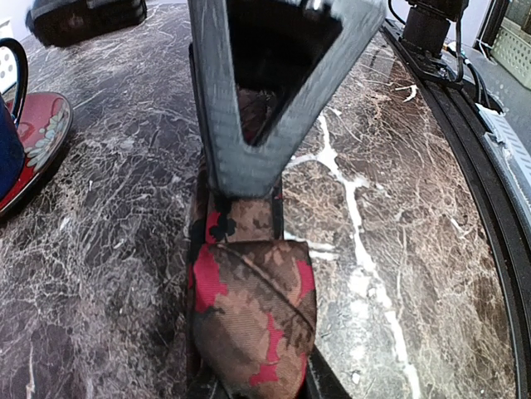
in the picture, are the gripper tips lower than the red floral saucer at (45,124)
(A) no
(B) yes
B
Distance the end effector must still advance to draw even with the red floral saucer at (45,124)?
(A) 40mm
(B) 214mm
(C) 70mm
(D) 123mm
D
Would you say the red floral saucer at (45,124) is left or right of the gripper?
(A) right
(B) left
B
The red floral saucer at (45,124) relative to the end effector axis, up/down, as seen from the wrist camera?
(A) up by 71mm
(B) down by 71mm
A
